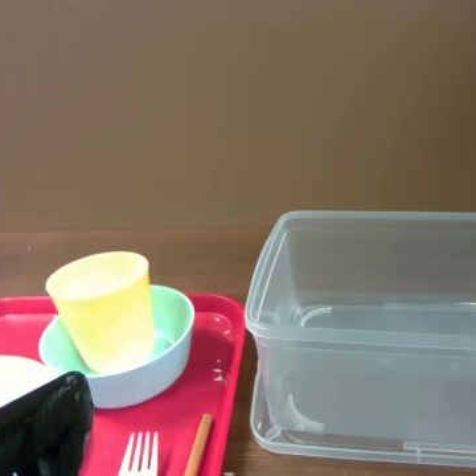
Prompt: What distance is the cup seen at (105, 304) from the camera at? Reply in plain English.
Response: Estimated at 31.4 cm.

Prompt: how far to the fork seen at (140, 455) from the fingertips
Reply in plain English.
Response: Close to 24.8 cm.

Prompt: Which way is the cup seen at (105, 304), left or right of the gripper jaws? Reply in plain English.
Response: Pretty sure it's left.

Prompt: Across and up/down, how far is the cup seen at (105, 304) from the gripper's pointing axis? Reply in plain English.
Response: The gripper should go 14.2 cm to the left and 10.5 cm down.

